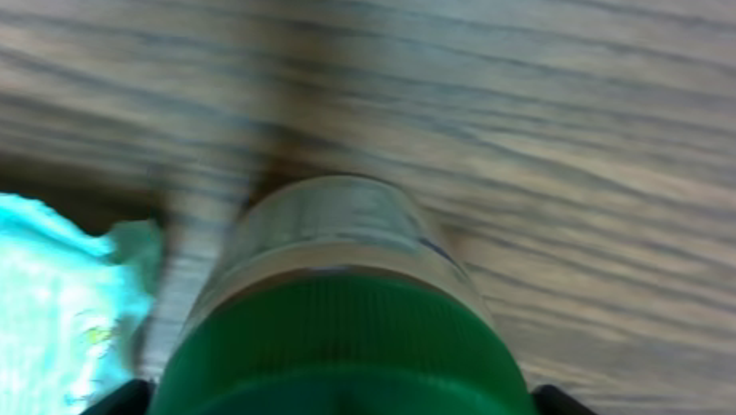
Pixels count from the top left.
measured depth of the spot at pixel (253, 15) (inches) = 5.0
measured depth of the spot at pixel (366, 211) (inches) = 4.6
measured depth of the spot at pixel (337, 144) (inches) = 5.4
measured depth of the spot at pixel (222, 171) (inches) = 5.4
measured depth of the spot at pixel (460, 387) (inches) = 2.6
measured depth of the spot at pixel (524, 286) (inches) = 6.2
